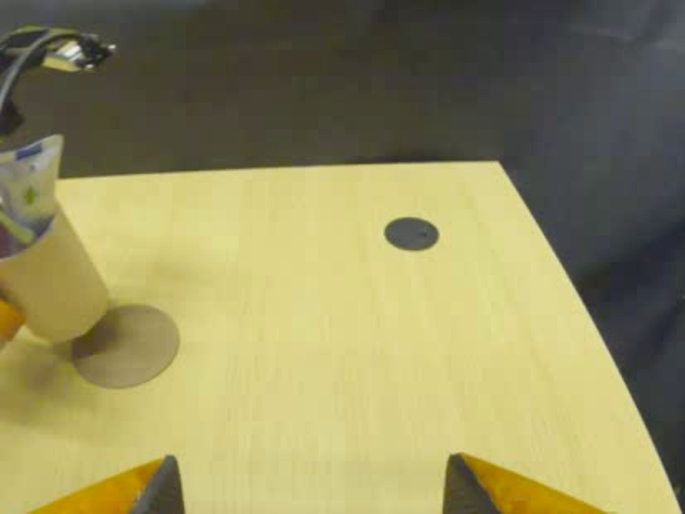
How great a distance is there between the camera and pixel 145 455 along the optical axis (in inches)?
12.76

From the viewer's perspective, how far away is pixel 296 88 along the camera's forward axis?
1.779 feet

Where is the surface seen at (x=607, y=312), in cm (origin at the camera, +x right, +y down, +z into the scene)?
(44.5, 10.9, 81.1)

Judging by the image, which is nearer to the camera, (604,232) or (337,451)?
(337,451)

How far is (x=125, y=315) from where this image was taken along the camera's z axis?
428mm

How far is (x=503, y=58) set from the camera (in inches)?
20.39

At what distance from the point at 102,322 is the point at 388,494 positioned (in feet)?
0.926

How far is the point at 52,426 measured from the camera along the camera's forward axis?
0.334 metres

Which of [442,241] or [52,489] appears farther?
[442,241]

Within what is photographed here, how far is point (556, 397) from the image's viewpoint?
1.208 ft

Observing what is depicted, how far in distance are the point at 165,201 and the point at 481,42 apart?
0.398 m

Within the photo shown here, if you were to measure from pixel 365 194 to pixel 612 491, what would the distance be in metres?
0.415

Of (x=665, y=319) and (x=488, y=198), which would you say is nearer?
(x=488, y=198)

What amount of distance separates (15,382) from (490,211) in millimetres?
495

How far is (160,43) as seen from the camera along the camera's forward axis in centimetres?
49.4

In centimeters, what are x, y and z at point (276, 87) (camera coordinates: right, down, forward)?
(-7.0, -20.6, 54.0)

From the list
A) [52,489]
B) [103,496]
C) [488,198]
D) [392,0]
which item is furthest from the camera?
[488,198]

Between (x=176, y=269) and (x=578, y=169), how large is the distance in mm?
492

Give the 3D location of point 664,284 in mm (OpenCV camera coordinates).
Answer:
(535, 57, 771)

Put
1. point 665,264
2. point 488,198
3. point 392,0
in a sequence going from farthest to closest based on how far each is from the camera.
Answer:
point 665,264 > point 488,198 > point 392,0

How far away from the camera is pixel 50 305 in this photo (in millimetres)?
324

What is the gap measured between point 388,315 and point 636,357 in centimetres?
74.3

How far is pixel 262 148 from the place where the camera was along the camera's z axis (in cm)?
59.5
